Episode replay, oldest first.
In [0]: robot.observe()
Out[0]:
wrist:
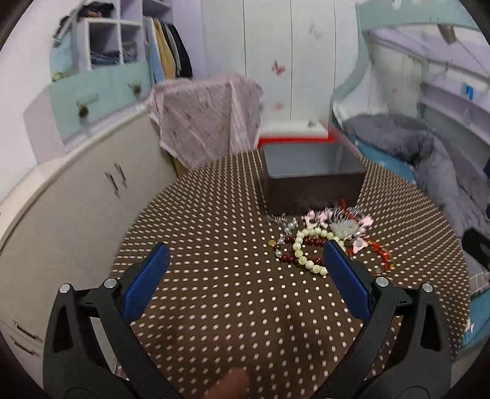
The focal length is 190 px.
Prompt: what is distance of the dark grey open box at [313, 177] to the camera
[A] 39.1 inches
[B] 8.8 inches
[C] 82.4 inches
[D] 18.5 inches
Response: B

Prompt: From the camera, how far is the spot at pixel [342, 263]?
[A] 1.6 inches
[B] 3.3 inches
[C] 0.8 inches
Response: B

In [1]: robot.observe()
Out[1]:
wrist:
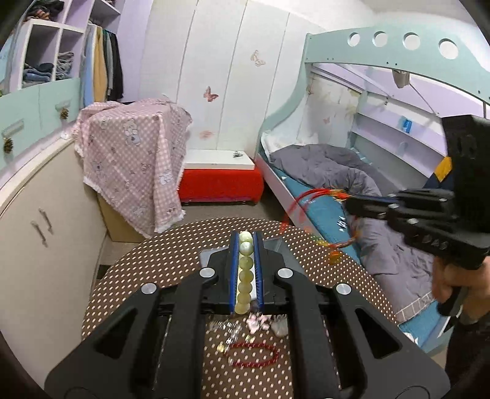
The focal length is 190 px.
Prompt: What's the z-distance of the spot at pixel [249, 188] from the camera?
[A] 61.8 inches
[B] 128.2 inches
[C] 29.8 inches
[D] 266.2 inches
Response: A

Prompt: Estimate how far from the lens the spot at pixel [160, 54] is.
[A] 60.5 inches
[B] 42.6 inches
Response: B

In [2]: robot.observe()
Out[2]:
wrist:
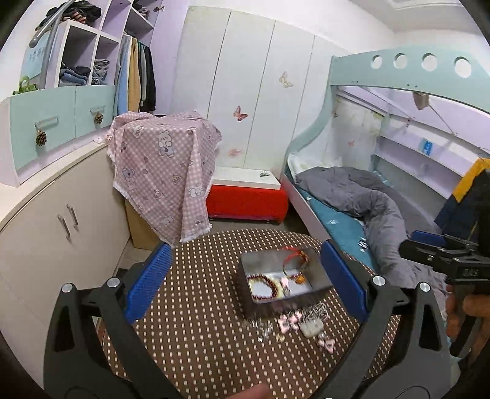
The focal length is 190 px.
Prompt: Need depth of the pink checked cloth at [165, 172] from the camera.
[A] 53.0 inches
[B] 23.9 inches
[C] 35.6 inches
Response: C

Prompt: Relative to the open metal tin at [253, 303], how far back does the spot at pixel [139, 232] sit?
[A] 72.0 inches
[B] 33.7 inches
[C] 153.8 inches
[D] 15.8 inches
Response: B

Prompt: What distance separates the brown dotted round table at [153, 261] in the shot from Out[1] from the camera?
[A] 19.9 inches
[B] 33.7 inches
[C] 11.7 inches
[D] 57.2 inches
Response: C

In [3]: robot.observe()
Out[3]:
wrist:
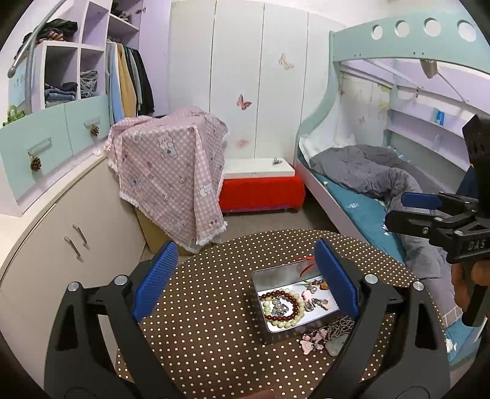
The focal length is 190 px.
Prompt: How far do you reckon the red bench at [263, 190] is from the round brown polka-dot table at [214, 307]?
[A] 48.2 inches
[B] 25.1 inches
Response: A

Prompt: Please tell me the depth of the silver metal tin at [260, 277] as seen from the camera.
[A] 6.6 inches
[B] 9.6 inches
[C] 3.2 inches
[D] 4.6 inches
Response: B

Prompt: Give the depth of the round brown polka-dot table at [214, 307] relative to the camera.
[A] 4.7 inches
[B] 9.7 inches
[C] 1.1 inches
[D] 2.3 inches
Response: B

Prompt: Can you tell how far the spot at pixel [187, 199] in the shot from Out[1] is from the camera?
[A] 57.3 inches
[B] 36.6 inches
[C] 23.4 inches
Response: A

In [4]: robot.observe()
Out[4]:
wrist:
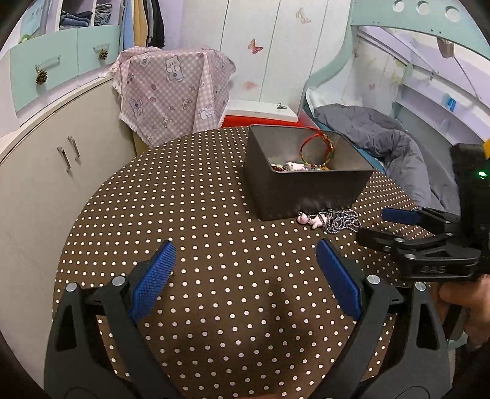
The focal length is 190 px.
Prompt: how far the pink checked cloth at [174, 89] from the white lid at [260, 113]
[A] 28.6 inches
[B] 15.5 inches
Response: A

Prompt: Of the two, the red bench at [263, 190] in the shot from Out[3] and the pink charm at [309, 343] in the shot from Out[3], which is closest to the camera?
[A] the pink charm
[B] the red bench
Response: A

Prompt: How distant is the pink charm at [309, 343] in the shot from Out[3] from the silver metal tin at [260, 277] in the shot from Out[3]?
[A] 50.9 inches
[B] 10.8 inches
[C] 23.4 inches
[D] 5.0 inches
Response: D

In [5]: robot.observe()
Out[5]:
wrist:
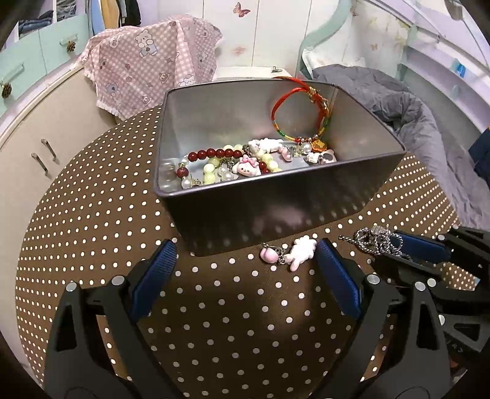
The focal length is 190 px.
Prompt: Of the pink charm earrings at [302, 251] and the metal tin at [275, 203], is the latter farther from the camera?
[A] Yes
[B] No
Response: B

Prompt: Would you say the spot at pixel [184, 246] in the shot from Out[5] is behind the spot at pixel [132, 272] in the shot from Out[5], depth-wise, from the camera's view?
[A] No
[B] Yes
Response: B

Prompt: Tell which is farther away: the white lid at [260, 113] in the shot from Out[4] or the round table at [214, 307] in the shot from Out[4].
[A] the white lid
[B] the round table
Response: A

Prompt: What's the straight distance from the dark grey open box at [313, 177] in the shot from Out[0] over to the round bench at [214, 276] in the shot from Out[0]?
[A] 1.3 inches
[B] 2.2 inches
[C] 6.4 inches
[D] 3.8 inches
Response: C

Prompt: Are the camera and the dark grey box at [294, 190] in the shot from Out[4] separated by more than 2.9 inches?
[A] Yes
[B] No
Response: A

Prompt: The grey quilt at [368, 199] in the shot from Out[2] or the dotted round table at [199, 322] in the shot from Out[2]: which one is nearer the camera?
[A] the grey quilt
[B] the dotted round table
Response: B

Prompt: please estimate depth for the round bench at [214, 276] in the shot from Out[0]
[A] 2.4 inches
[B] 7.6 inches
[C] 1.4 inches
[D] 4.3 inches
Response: B

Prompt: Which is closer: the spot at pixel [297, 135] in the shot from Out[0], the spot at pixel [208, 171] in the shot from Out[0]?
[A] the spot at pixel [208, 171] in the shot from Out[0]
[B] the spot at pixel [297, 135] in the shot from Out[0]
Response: A

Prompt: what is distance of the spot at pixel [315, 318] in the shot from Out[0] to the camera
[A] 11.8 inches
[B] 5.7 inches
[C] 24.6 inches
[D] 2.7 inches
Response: B

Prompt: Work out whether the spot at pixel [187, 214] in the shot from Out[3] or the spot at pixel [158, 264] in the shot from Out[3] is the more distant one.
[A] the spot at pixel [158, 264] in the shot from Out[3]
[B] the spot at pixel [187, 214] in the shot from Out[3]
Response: B

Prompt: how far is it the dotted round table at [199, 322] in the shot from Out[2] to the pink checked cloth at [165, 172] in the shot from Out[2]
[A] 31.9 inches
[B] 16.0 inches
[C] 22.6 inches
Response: A

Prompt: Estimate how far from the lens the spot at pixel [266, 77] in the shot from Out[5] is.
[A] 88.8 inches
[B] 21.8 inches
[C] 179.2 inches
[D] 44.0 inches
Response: D

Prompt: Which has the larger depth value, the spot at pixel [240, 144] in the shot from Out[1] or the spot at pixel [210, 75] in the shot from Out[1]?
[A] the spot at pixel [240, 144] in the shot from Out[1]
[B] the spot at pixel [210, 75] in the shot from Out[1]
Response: A

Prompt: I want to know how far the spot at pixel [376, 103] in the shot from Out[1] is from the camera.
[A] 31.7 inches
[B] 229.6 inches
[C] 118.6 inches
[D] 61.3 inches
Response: D

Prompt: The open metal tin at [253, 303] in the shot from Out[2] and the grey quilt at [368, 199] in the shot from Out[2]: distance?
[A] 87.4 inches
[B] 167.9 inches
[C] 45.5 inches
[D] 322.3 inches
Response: C

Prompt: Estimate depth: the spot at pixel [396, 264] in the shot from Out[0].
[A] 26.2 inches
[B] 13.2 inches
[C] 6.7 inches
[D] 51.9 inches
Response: C

